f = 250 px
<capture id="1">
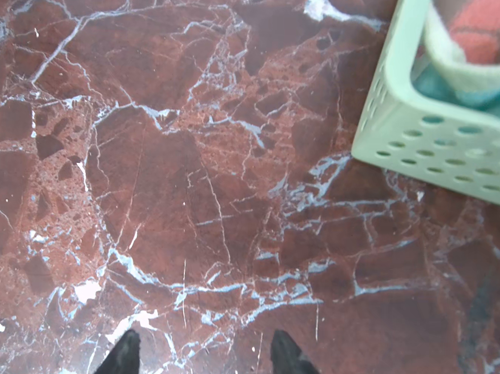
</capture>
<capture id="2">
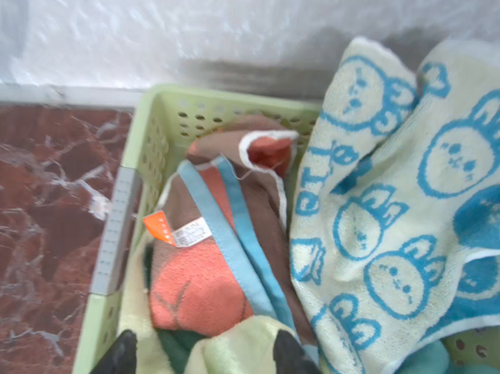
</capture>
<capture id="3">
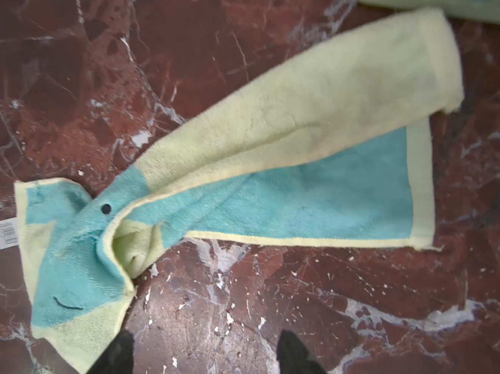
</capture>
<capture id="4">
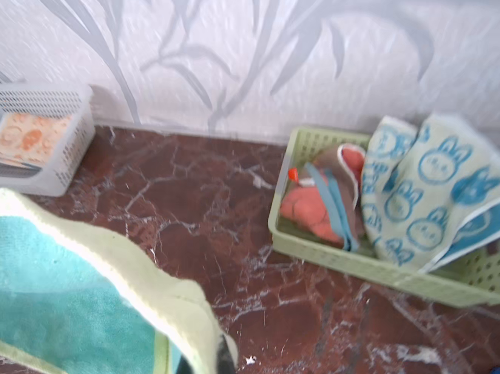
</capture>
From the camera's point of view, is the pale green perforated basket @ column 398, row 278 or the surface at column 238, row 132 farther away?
surface at column 238, row 132
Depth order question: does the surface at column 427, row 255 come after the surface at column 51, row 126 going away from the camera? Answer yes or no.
no
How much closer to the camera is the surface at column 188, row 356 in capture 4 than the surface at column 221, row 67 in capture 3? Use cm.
17.4
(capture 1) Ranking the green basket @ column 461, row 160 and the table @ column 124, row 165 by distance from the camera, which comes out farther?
table
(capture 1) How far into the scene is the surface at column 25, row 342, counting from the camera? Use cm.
16.7
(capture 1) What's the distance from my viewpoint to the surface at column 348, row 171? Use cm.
20.5
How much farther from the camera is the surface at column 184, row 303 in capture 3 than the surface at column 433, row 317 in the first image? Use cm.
4.8
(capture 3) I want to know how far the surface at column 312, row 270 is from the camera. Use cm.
22.6
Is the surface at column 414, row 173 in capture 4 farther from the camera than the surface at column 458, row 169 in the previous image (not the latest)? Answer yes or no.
yes
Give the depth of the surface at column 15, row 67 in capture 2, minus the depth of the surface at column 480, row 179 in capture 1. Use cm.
7.1
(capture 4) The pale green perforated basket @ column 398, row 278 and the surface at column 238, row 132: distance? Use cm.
40.7
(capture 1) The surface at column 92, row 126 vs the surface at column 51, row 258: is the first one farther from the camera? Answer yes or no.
yes
